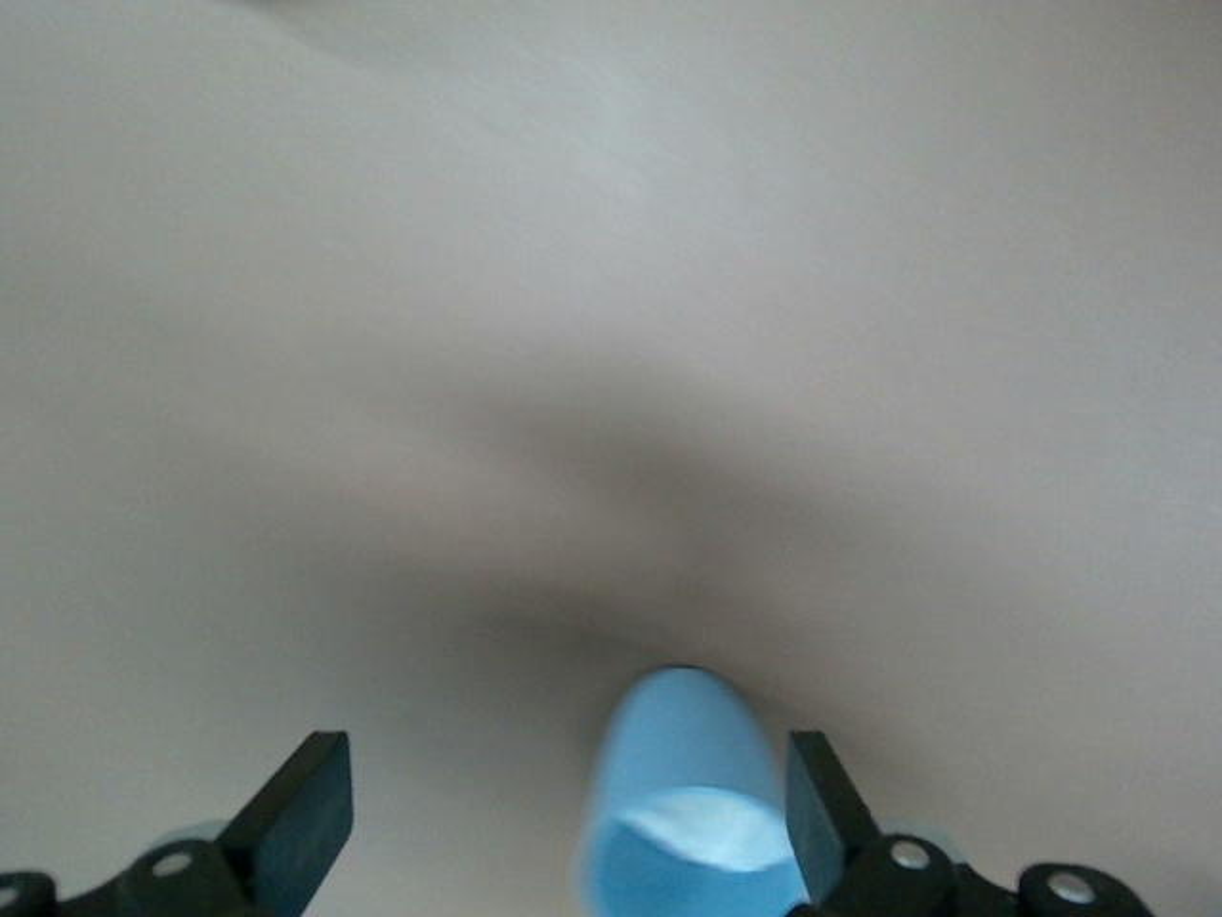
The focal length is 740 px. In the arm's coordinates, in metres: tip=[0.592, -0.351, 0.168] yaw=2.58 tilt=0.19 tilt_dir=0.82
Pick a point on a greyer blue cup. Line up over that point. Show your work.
Greyer blue cup: pixel (711, 816)
Spot straight below the gripper: (607, 500)
Error right in the image ~ 0.043 m
Error up in the image ~ -0.111 m
Image right, in the arm's axes = (cos(yaw), sin(yaw)) = (cos(2.58), sin(2.58)) = (-0.846, 0.533)
Image up, in the arm's axes = (-sin(yaw), cos(yaw)) = (-0.533, -0.846)
Move = error right * image right + error up * image up = 0.043 * (-0.846, 0.533) + (-0.111) * (-0.533, -0.846) = (0.023, 0.117) m
Goal = tip + move = (0.592, -0.351) + (0.023, 0.117) = (0.615, -0.234) m
Distance to move = sqrt(0.023**2 + 0.117**2) = 0.119 m
Lined up before the move (within 0.02 m)? 0.119 >= 0.02, so no
